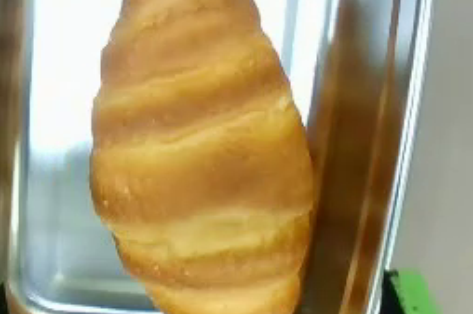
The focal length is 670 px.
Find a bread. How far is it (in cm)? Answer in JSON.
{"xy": [200, 162], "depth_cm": 18.5}
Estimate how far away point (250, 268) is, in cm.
19.8
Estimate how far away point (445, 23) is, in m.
0.230
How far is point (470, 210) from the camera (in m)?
0.247
